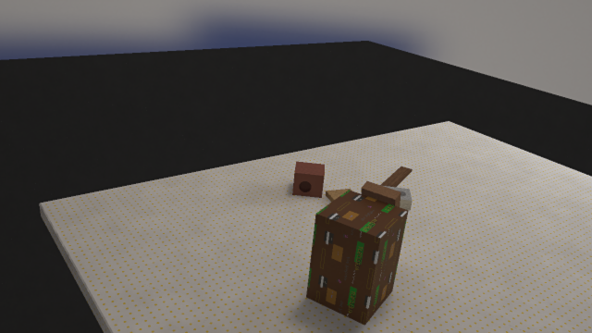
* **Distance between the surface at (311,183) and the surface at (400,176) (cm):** 25.1
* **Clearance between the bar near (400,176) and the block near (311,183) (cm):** 13.0
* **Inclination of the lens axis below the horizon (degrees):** 24
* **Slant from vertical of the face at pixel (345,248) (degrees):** 0
